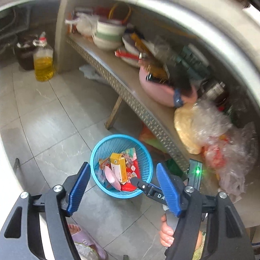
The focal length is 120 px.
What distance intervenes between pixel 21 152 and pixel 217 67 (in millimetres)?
1052

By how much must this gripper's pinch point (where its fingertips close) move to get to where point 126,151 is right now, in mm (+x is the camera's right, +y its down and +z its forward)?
(-7, 50, 394)

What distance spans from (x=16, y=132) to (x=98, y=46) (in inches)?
26.01

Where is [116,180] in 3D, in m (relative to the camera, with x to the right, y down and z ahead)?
(-0.055, 0.212, 0.489)

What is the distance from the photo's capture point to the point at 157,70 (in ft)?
1.133

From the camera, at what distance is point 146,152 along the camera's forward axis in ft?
1.614

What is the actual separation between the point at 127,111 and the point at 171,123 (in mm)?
477

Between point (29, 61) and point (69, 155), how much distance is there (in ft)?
2.717

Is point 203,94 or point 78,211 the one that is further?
point 203,94

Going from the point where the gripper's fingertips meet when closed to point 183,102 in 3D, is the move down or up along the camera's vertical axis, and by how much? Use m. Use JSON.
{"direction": "up", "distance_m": 0.113}

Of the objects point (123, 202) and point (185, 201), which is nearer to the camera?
point (185, 201)

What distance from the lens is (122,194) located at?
40.8 cm

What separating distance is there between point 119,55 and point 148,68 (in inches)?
3.74

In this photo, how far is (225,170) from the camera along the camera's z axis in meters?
0.322

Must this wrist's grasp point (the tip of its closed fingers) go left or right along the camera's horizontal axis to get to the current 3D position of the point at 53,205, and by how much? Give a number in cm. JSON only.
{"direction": "left", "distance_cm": 3.7}

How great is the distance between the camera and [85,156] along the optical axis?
0.593 meters

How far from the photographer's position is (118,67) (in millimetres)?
479

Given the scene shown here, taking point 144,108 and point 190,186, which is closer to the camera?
point 190,186

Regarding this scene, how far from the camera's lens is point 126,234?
462mm

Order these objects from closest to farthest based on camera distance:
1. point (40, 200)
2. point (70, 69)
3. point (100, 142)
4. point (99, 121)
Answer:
point (40, 200) → point (100, 142) → point (99, 121) → point (70, 69)

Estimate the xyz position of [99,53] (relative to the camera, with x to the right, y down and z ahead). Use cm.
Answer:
(-14.1, -37.0, 49.8)

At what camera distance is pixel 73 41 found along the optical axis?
52.8cm

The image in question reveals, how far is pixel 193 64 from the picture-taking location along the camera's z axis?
47.6 cm

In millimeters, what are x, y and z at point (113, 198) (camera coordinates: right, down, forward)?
(-77, 341, 539)

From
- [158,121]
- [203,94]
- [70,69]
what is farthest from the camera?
[70,69]

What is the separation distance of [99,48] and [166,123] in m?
0.508

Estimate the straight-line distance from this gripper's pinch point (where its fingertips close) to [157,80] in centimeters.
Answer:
27.2
